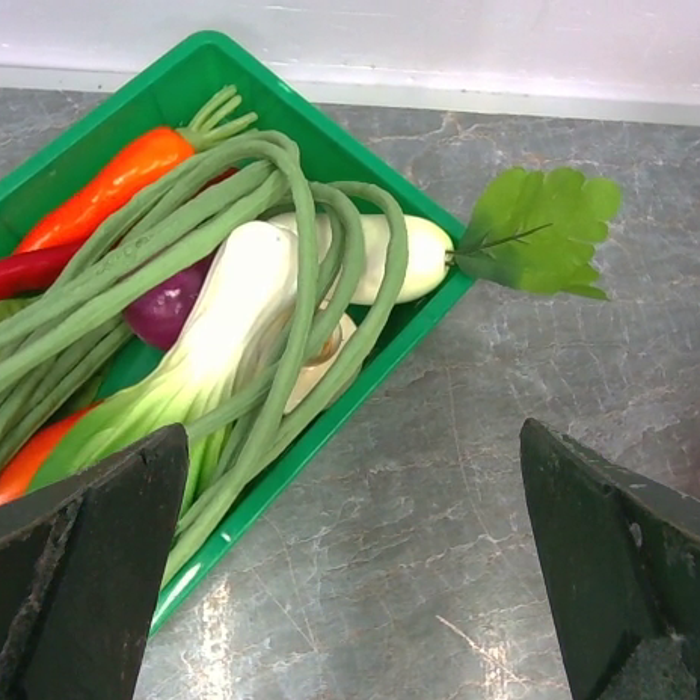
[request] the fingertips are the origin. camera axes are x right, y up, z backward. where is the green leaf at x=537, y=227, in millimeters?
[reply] [96, 92, -165]
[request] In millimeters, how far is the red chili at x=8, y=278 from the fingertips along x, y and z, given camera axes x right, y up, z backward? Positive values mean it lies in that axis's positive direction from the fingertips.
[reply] [-199, 68, -186]
